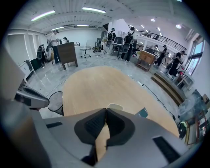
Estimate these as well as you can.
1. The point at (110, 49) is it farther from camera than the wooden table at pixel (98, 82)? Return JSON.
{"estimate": true}
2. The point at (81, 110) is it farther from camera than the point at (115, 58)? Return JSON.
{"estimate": false}
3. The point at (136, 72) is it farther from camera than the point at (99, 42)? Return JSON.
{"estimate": false}
